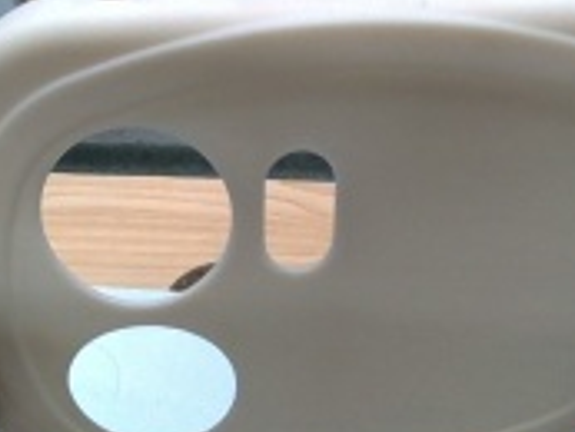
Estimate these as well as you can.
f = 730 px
[request] How far back from the lens is the spot at pixel x=224, y=64?
A. 0.03 m B. 0.09 m C. 0.04 m D. 0.06 m
[reply] D
[request] Which one is deeper in the image, the spot at pixel x=157, y=410 or the spot at pixel x=297, y=91?
A. the spot at pixel x=297, y=91 B. the spot at pixel x=157, y=410
[reply] B
[request] Estimate depth: the spot at pixel x=387, y=94.
A. 0.02 m B. 0.06 m C. 0.03 m D. 0.01 m
[reply] B
[request] What is the direct line distance between the spot at pixel x=297, y=91 and the spot at pixel x=560, y=340?
A. 0.04 m B. 0.02 m
[reply] A
[request] Can you tell how far the spot at pixel x=540, y=337 is from the camera?
A. 0.08 m B. 0.05 m
[reply] A
